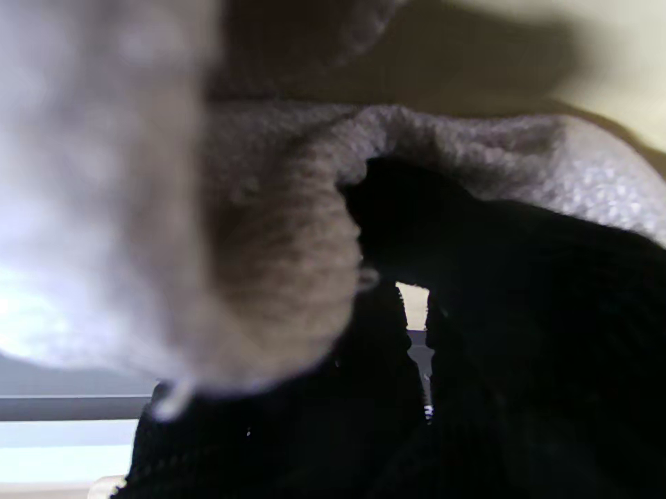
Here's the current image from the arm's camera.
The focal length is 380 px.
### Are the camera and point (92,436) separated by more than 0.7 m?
No.

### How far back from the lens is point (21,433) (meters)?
0.440 m.

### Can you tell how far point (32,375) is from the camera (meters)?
0.475 m.

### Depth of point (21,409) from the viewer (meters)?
0.460 m.

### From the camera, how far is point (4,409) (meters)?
0.458 m.

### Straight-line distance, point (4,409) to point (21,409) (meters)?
0.018 m.

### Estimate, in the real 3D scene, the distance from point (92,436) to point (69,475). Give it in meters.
0.041 m.

